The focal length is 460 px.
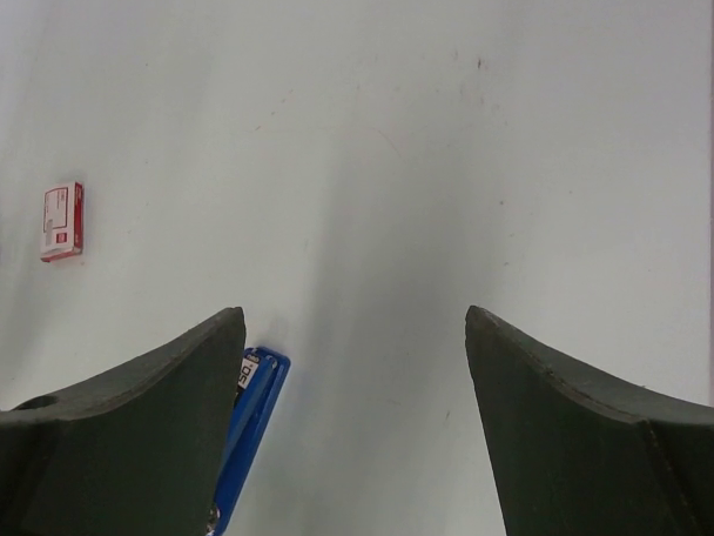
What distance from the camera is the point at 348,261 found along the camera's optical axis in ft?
1.227

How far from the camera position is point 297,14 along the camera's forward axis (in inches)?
17.48

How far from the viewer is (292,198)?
400 millimetres

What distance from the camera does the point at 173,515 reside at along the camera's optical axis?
92mm

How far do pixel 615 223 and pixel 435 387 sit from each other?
0.176m

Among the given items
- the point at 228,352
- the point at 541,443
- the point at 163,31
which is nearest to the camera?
the point at 541,443

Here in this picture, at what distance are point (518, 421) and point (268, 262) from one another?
1.026 feet

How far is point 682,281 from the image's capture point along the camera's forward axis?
1.013 ft

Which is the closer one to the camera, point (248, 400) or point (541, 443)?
point (541, 443)

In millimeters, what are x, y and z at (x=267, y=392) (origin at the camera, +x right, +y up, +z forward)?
(-69, -95, 353)

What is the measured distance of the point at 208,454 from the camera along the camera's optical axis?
0.113m

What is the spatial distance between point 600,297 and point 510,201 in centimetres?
9.5

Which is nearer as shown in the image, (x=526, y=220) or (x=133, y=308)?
(x=526, y=220)

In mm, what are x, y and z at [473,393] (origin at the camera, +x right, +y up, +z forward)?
(83, -89, 327)

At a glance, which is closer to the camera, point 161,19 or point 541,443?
point 541,443

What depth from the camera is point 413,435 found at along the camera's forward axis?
1.085 feet

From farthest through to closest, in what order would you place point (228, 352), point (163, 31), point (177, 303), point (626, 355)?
point (163, 31)
point (177, 303)
point (626, 355)
point (228, 352)

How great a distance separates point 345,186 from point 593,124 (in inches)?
7.86

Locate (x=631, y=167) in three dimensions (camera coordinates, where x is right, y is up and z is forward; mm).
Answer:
(202, 74, 334)

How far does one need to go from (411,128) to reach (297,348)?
20.5cm

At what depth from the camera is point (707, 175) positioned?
32.0 centimetres

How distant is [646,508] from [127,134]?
0.513 metres

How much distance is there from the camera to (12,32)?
0.540 m
